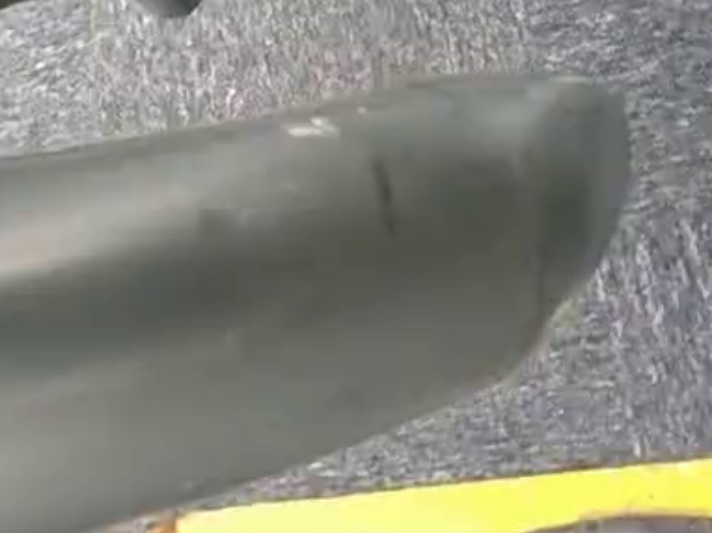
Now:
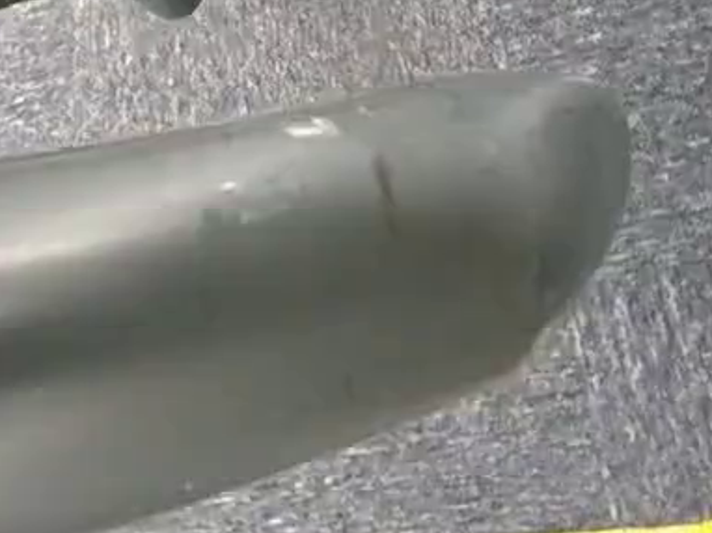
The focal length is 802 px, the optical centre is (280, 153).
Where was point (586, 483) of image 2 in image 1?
[610, 422]
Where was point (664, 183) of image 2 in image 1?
[684, 129]
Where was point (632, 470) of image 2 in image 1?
[655, 409]
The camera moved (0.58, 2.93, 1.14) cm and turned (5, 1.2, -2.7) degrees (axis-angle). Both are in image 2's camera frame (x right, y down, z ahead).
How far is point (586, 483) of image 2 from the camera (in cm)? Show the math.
Match in image 1: (610, 422)
Lens distortion: small
Without the rotation = (610, 422) rotated by (-5, -1.2, 2.7) degrees = (587, 515)
Parallax in y = 515 - 483 = 32 px
Pixels from centre = 515 - 153 = 362 px
Depth = (focal length * move down - pixels from centre * move ahead) / parallax = (802 * 2.93 - 362 * 1.14) / 32 = (2349.86 - 412.68) / 32 = 1937.18 / 32 = 60.5 cm
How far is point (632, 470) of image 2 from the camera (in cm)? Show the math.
Match in image 1: (655, 409)
Lens distortion: small
Without the rotation = (655, 409) rotated by (-5, -1.2, 2.7) degrees = (632, 503)
Parallax in y = 503 - 470 = 33 px
Pixels from centre = 503 - 153 = 350 px
Depth = (focal length * move down - pixels from centre * move ahead) / parallax = (802 * 2.93 - 350 * 1.14) / 33 = (2349.86 - 399) / 33 = 1950.86 / 33 = 59.1 cm
